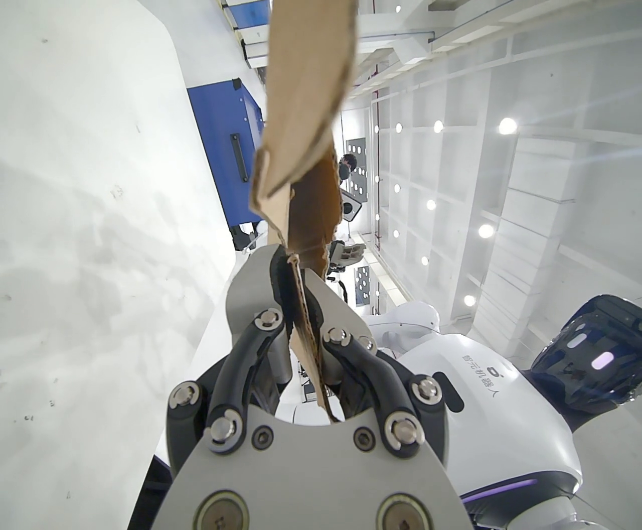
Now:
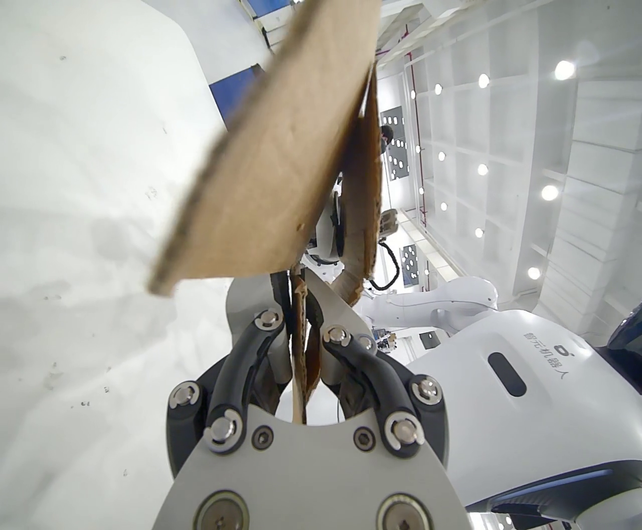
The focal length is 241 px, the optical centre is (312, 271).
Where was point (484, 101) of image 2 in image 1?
[437, 144]
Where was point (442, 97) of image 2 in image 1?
[402, 136]
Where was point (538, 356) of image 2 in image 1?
[474, 376]
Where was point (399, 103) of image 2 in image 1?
[363, 135]
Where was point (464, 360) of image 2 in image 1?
hidden
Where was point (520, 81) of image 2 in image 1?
[469, 131]
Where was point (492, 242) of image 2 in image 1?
[435, 270]
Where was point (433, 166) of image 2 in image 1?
[388, 196]
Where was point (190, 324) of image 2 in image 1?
[145, 334]
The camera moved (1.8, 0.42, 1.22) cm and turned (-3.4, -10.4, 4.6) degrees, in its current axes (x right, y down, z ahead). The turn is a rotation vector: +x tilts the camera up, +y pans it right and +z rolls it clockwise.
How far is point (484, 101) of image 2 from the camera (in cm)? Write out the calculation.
Match in image 1: (437, 144)
Lens distortion: too large to triangulate
Depth by eye ~ 479.3 cm
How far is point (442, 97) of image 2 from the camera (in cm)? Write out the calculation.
Match in image 1: (402, 136)
Lens distortion: too large to triangulate
Depth by eye ~ 587.7 cm
